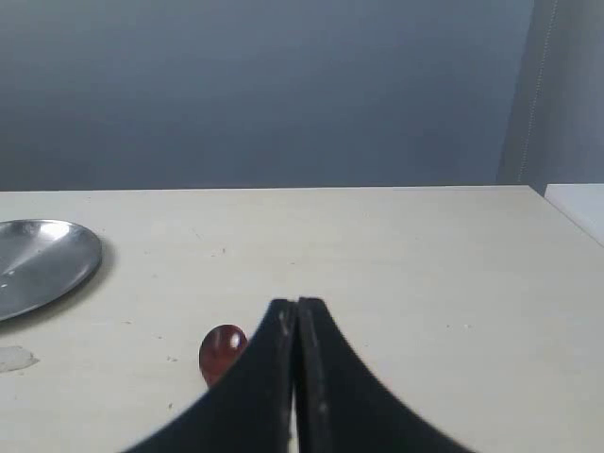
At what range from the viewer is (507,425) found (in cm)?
33.2

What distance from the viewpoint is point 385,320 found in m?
0.430

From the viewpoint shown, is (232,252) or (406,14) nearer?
(232,252)

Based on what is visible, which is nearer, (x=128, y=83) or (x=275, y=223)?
(x=275, y=223)

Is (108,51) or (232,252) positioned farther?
(108,51)

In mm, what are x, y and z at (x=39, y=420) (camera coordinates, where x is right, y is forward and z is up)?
(-186, 334, -152)

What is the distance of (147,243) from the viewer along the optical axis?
0.552 metres

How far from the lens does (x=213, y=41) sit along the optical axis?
822mm

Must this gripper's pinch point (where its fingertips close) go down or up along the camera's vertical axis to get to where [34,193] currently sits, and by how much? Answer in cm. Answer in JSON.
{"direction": "up", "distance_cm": 5.0}

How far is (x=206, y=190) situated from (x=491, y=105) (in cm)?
60.5

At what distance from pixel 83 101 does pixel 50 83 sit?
0.059m

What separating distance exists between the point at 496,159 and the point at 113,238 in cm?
78.4

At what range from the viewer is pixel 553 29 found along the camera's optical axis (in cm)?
84.5

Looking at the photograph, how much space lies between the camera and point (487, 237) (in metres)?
0.567

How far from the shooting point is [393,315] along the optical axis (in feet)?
1.430

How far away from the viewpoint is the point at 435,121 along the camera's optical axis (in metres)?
0.936

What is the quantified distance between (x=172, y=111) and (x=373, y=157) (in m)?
0.403

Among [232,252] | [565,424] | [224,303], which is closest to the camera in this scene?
[565,424]

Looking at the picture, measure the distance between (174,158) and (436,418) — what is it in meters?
0.710

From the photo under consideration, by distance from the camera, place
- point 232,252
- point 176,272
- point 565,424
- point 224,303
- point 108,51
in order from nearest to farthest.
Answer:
point 565,424 → point 224,303 → point 176,272 → point 232,252 → point 108,51

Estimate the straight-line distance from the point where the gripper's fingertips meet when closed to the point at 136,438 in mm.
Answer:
262

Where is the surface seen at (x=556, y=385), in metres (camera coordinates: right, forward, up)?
(0.198, 0.363, -0.138)

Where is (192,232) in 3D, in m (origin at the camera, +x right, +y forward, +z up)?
(-0.133, 0.575, -0.032)

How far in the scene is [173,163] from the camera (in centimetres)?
91.0

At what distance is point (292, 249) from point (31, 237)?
303 millimetres

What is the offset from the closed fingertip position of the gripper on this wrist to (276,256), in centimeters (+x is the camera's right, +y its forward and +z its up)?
(-2.7, 40.6, -2.4)

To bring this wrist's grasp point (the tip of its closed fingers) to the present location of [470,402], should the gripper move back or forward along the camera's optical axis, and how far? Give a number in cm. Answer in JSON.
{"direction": "forward", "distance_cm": 22.8}
